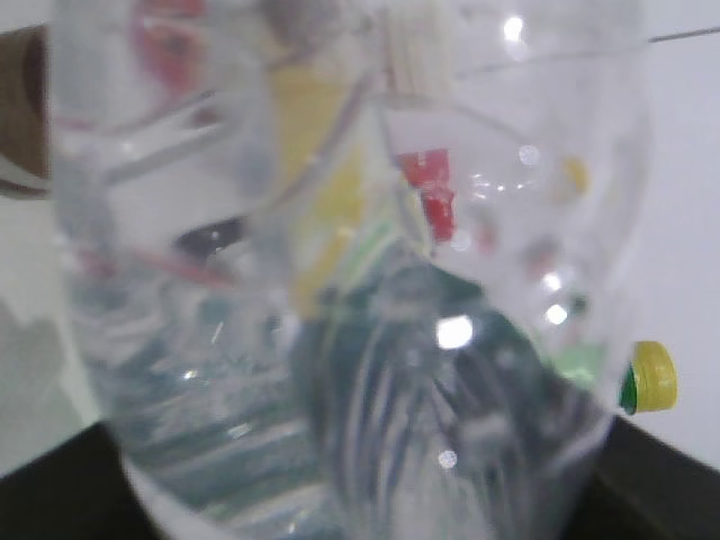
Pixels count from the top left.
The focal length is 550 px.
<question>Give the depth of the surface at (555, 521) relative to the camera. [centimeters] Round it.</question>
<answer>7 centimeters</answer>
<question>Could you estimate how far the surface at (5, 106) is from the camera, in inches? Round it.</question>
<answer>6 inches</answer>
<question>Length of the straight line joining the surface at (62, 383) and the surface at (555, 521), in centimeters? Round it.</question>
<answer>18 centimeters</answer>
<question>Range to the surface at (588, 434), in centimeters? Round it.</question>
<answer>8 centimeters</answer>
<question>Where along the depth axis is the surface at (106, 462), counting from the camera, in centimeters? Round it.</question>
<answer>7 centimeters</answer>
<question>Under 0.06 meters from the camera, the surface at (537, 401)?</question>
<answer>no</answer>
